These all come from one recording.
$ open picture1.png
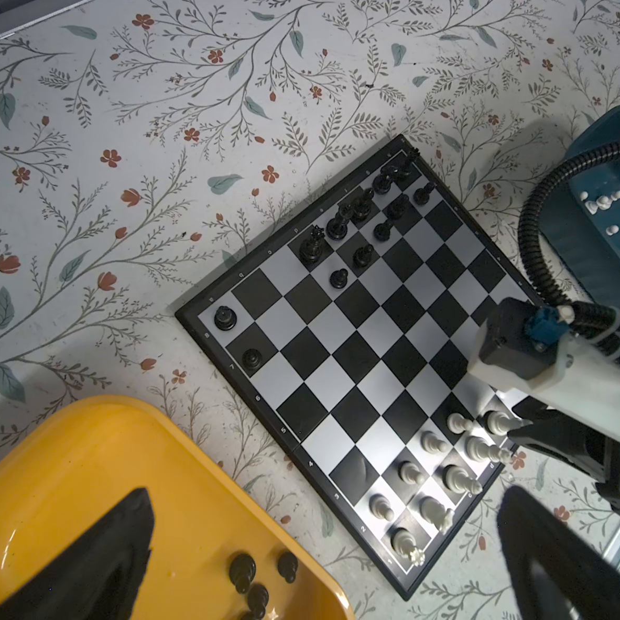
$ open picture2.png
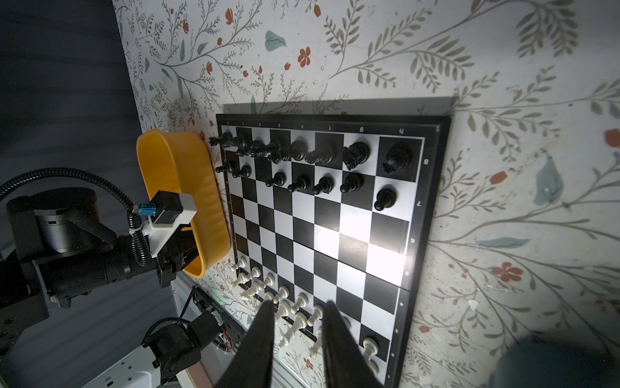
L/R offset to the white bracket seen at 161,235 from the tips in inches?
left by 7.3
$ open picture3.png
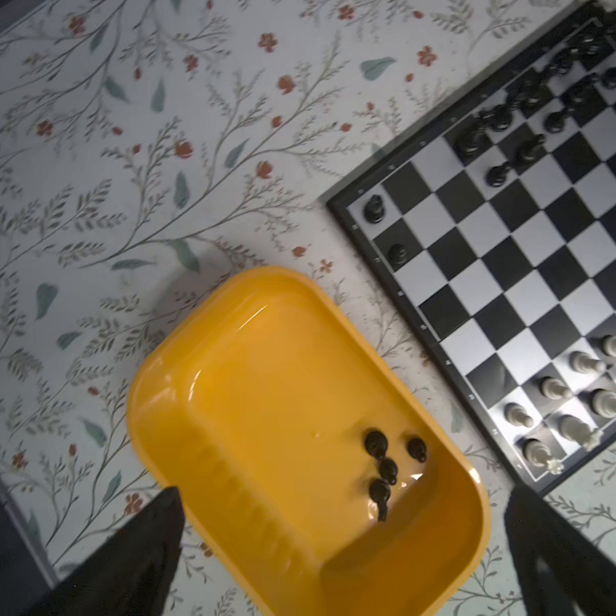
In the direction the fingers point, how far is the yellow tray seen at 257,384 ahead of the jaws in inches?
7.0
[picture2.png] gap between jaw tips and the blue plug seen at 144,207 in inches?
10.0
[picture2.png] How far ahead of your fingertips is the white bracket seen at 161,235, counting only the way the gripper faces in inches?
7.0
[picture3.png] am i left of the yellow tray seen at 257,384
No.
